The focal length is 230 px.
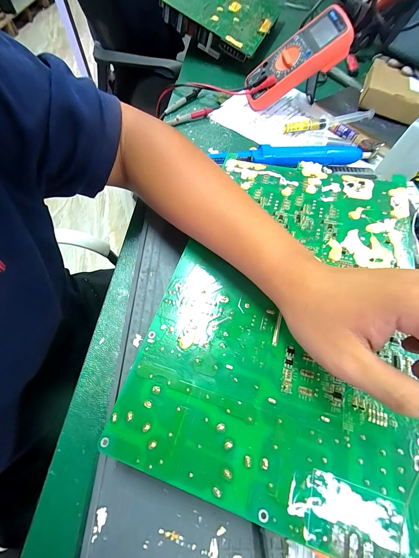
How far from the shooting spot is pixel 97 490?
7.06 inches

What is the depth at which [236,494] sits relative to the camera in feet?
0.494

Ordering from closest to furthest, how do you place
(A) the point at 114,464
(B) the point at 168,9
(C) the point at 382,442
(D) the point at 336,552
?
(D) the point at 336,552, (C) the point at 382,442, (A) the point at 114,464, (B) the point at 168,9

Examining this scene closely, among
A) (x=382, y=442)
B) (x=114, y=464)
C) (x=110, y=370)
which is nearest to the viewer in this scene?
(x=382, y=442)

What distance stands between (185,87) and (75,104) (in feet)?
1.141

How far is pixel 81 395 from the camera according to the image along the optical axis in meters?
0.210

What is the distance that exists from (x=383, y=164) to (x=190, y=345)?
0.429 m

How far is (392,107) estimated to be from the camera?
0.430 meters

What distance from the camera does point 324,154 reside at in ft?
1.167

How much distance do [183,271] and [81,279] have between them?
340 millimetres

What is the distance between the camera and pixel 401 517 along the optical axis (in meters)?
0.139

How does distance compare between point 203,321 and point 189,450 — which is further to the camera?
point 203,321

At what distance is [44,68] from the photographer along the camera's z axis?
0.195 metres

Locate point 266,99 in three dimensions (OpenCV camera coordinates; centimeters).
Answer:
(10.8, -33.6, 43.4)

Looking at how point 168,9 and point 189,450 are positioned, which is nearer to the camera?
point 189,450

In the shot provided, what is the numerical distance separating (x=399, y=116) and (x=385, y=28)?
0.316 metres

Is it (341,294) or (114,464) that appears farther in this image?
(114,464)

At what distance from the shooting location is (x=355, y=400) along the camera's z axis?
17.0 cm

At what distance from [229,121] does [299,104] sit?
14.7 cm

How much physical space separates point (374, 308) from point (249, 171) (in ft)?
0.765

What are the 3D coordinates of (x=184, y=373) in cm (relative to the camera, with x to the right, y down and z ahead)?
(-2.0, 7.6, 18.7)

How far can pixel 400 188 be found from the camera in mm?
264

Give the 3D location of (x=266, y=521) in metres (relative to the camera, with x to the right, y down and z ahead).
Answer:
(0.035, 0.150, 0.143)
